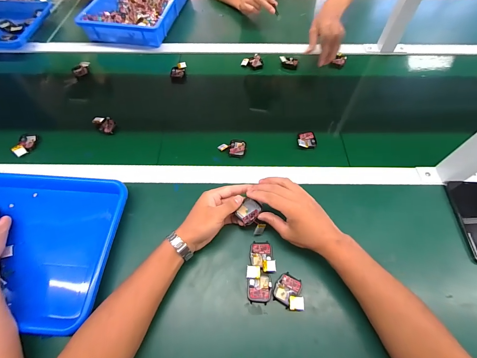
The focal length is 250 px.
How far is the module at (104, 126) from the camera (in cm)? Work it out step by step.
Edge pixels: (92, 123), (116, 123)
Physical size ≈ 5.5 cm
Size in the image = 116 - 92 = 24 px
Depth = focal length × physical size / size in the image = 250 × 5.5 / 24 = 57.3 cm
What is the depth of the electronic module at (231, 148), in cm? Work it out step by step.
Edge pixels: (217, 147), (246, 149)
Physical size ≈ 6.5 cm
Size in the image = √((246 - 217)² + (149 - 147)²) = 29 px
Depth = focal length × physical size / size in the image = 250 × 6.5 / 29 = 56.0 cm
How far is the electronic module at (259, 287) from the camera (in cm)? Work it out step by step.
Edge pixels: (258, 266), (258, 302)
Physical size ≈ 5.9 cm
Size in the image = 302 - 266 = 36 px
Depth = focal length × physical size / size in the image = 250 × 5.9 / 36 = 41.0 cm
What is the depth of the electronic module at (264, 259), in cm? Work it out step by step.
Edge pixels: (265, 242), (265, 272)
Physical size ≈ 5.3 cm
Size in the image = 272 - 242 = 30 px
Depth = focal length × physical size / size in the image = 250 × 5.3 / 30 = 44.2 cm
